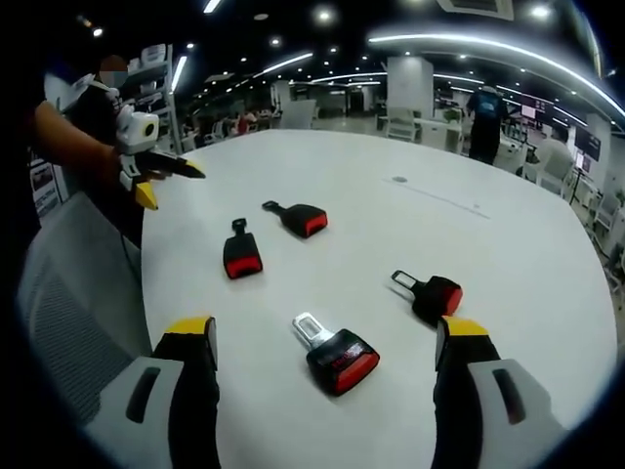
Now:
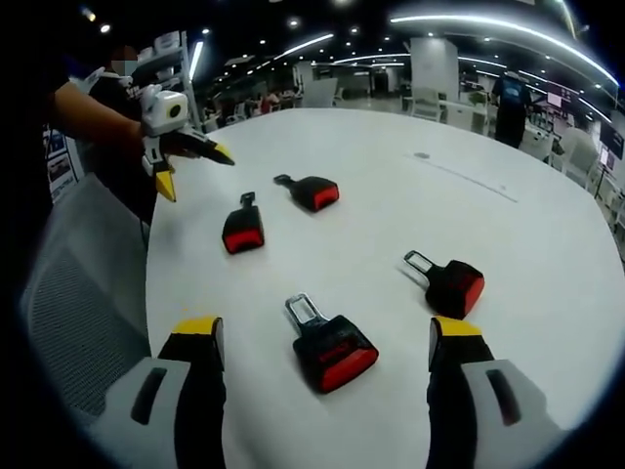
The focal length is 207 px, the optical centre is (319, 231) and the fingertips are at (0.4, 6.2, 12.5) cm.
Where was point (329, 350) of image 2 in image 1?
[339, 358]
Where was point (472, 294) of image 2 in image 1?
[452, 304]
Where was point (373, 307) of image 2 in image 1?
[368, 320]
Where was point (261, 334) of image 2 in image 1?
[273, 351]
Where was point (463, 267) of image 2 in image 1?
[443, 281]
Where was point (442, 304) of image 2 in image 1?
[428, 314]
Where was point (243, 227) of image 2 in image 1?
[242, 253]
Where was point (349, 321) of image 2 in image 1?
[352, 333]
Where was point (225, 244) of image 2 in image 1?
[226, 271]
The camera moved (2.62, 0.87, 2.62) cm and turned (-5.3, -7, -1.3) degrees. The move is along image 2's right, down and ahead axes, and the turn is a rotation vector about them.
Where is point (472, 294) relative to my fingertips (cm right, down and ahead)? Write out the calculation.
In image 1: (452, 304)
Lens distortion: too large to triangulate
Depth by eye ~ 13.8 cm
Right of the camera ~ 13.4 cm
Down from the camera ~ 5.6 cm
From the fingertips = (right, down, depth) - fingertips = (13.4, 5.6, 13.8) - (0.4, 6.2, 12.5) = (13.0, -0.6, 1.3) cm
Between the fingers? no
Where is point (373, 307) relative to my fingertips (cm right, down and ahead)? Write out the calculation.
In image 1: (368, 320)
Lens distortion: small
With the camera's turn undone = (368, 320) rotated by (5.3, 7, 1.3) degrees = (392, 302)
Shift in x = 392 - 373 = 19 px
Pixels from centre = 392 - 319 = 73 px
Depth = (focal length * move right - pixels from centre * move ahead) / shift = (207 * 2.62 - 73 * 2.62) / 19 = (542.34 - 191.26) / 19 = 351.08 / 19 = 18.5 cm
Right of the camera ~ 5.2 cm
Down from the camera ~ 7.3 cm
From the fingertips = (right, down, depth) - fingertips = (5.2, 7.3, 18.5) - (0.4, 6.2, 12.5) = (4.8, 1.1, 6.0) cm
Between the fingers? no
